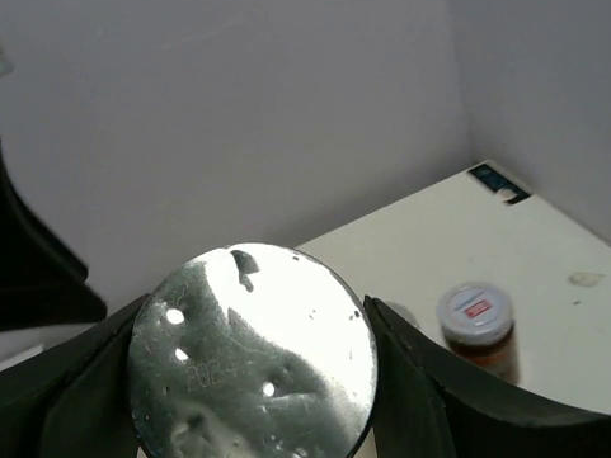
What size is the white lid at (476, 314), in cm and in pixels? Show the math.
Physical size ~ 6.0 cm
Opposite edges: (437, 314), (512, 314)
Apparent size = 512 - 437 = 75 px
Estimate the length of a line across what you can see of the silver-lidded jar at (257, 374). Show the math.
Physical size ~ 5.4 cm
Opposite edges: (128, 374), (376, 374)
Apparent size = 376 - 128 = 248 px
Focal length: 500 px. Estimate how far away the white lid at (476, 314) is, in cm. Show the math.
Depth = focal length * physical size / apparent size = 500 * 6.0 / 75 = 40.0 cm
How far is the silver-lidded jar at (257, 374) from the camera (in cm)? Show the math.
Depth = focal length * physical size / apparent size = 500 * 5.4 / 248 = 10.9 cm
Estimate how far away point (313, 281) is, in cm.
11.6
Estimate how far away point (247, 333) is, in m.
0.110
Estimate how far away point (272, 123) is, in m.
0.671
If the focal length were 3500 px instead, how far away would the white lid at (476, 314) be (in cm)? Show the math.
Depth = focal length * physical size / apparent size = 3500 * 6.0 / 75 = 280.0 cm
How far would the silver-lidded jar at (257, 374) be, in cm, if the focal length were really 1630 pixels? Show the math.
Depth = focal length * physical size / apparent size = 1630 * 5.4 / 248 = 35.5 cm
